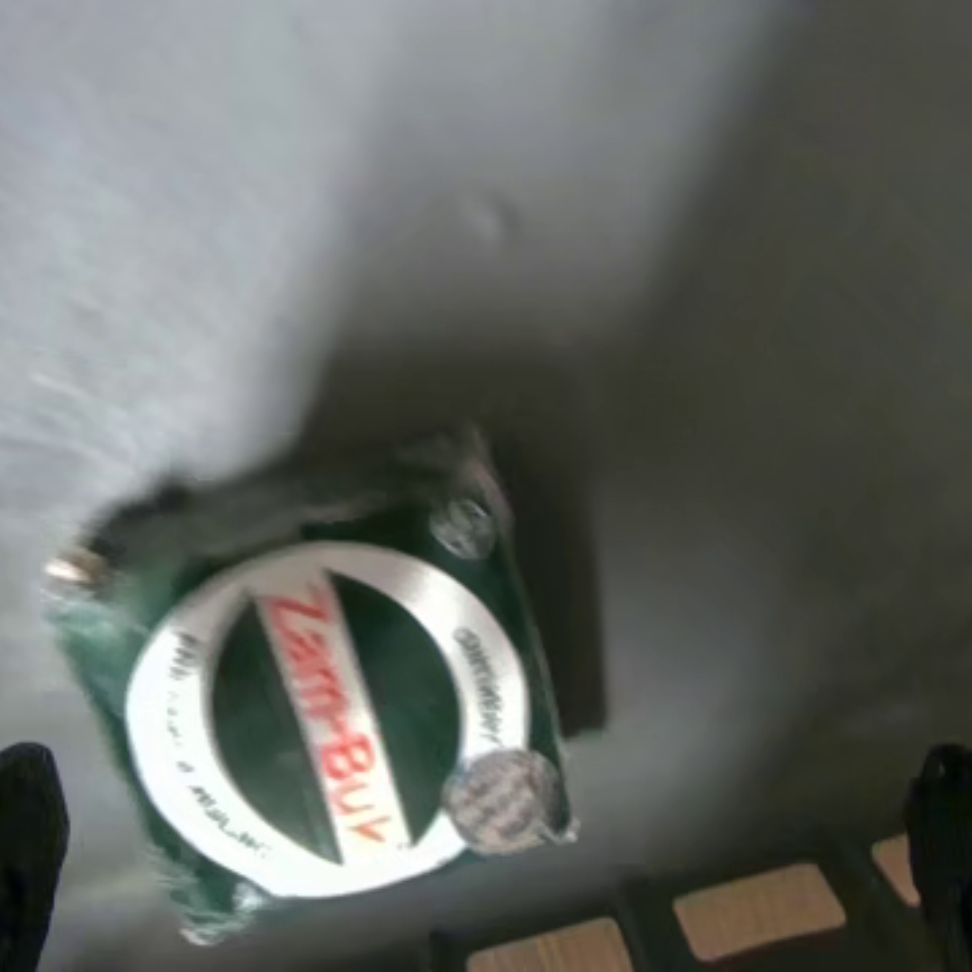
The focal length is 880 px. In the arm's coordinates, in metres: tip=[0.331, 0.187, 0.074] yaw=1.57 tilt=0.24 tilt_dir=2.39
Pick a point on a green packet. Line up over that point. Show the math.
Green packet: pixel (328, 706)
Spot straight below the gripper: (436, 674)
Error right in the picture ≈ -0.015 m
Error up in the picture ≈ -0.004 m
Picture right, in the arm's axes = (cos(yaw), sin(yaw)) = (cos(1.57), sin(1.57)) = (0.001, 1.000)
Picture up, in the arm's axes = (-sin(yaw), cos(yaw)) = (-1.000, 0.001)
Move = error right * picture right + error up * picture up = -0.015 * (0.001, 1.000) + (-0.004) * (-1.000, 0.001) = (0.004, -0.015) m
New position = tip + move = (0.331, 0.187) + (0.004, -0.015) = (0.335, 0.172) m
Length of the move = sqrt(0.004^2 + (-0.015)^2) = 0.016 m
Lined up to begin with (within 0.02 m)? 0.016 < 0.02, so yes
